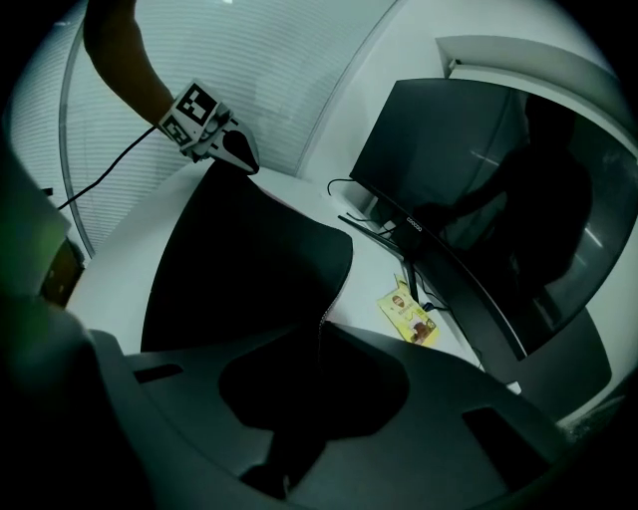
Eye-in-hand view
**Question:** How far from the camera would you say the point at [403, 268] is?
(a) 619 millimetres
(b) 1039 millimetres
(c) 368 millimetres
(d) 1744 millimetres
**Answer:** c

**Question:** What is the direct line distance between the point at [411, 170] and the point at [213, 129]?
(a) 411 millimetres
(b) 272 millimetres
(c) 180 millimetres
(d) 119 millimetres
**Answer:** a

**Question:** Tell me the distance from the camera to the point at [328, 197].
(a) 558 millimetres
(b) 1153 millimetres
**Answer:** a

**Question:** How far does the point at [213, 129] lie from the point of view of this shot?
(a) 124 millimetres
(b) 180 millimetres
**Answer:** b

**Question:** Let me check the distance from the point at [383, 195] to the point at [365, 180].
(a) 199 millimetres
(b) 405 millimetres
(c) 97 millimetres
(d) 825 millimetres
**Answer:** c

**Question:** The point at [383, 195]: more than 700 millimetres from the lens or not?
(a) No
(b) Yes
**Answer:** a

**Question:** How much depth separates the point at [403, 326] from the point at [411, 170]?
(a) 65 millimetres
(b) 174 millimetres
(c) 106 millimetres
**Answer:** c

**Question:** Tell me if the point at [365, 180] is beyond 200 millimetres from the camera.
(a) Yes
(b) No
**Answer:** a

